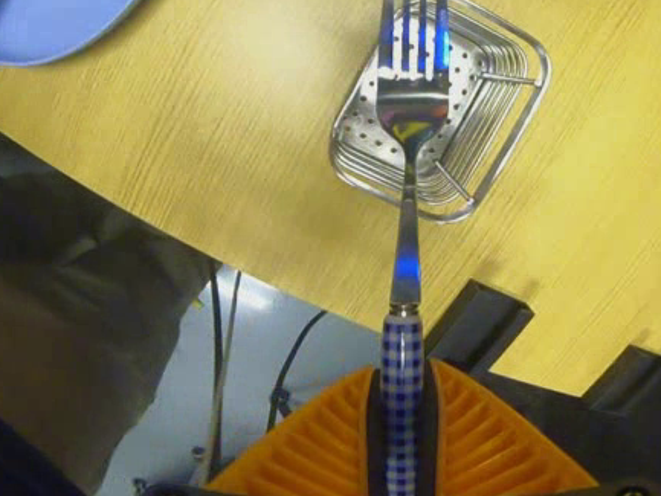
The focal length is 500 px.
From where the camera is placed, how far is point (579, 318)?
34.1 cm

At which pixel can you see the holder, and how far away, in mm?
(484, 124), 283 mm

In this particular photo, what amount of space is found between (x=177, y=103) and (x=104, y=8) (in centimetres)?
8.8

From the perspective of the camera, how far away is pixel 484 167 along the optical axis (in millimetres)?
295

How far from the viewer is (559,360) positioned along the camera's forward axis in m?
0.36

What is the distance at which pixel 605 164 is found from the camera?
0.967ft

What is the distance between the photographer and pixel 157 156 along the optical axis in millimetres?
302

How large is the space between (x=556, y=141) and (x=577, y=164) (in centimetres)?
2.4

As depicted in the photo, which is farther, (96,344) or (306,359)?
(306,359)

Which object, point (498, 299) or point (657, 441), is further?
point (657, 441)

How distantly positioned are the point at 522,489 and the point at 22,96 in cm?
36.9

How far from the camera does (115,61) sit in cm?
28.0

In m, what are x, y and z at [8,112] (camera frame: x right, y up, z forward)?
(-0.237, 0.098, 0.294)

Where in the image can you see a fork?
[409, 109]

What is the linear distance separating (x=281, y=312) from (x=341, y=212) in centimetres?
87.3

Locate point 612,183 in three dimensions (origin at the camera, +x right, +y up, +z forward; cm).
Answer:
(19.1, 4.5, 30.0)

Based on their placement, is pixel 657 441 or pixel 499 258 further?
pixel 657 441

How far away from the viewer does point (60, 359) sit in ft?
1.12

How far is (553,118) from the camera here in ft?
0.93
